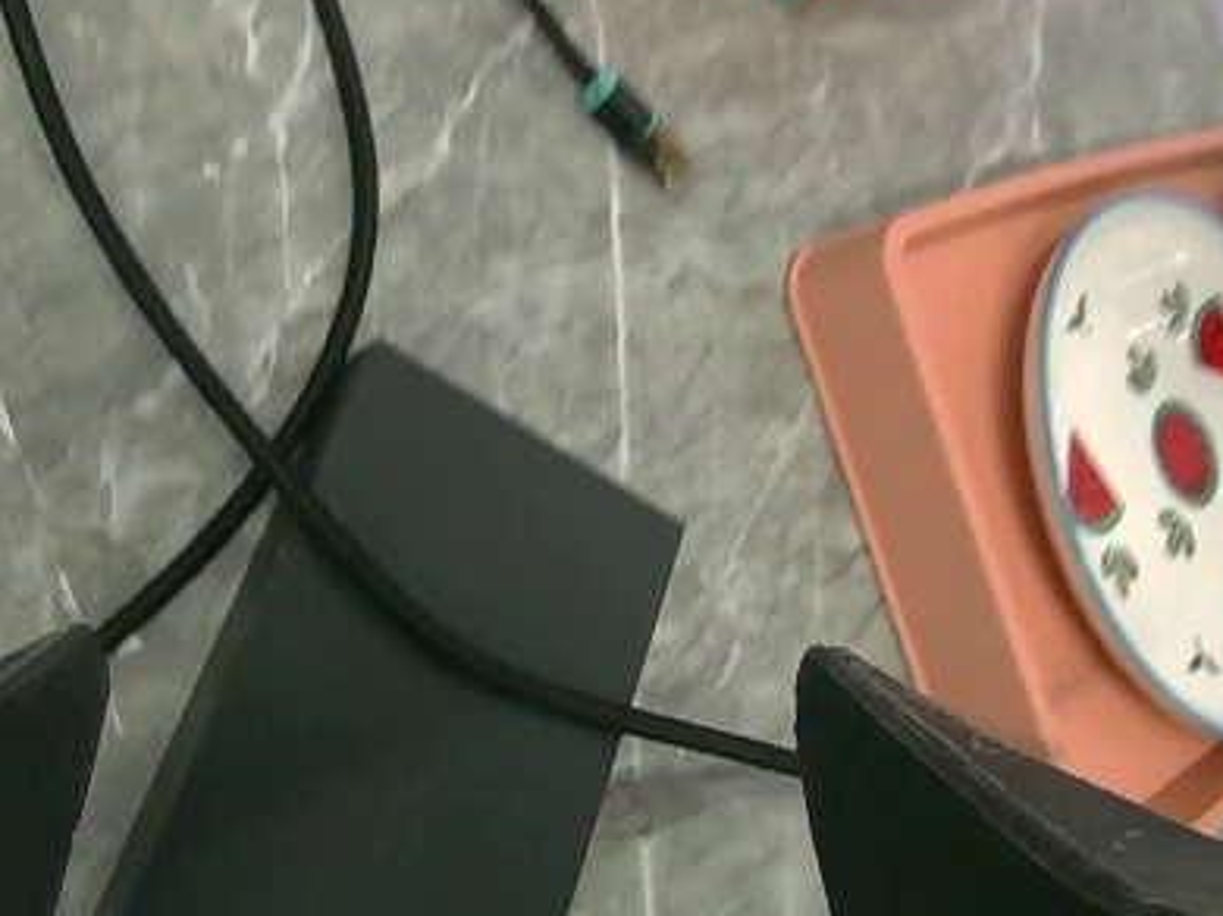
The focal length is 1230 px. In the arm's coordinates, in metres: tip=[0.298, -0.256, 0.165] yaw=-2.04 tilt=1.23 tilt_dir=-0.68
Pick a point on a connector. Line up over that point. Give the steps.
Connector: pixel (613, 105)
Spot straight below the gripper: (128, 760)
Gap right in the image ≈ 0.121 m
Gap up in the image ≈ 0.201 m
Image right, in the arm's axes = (cos(yaw), sin(yaw)) = (cos(-2.04), sin(-2.04)) = (-0.452, -0.892)
Image up, in the arm's axes = (-sin(yaw), cos(yaw)) = (0.892, -0.452)
Move = gap right * image right + gap up * image up = 0.121 * (-0.452, -0.892) + 0.201 * (0.892, -0.452) = (0.125, -0.199) m
Target = tip + move = (0.298, -0.256) + (0.125, -0.199) = (0.423, -0.455) m
Distance to move = sqrt(0.125^2 + (-0.199)^2) = 0.235 m
Lined up before moving (within 0.02 m)? 0.235 >= 0.02, so no
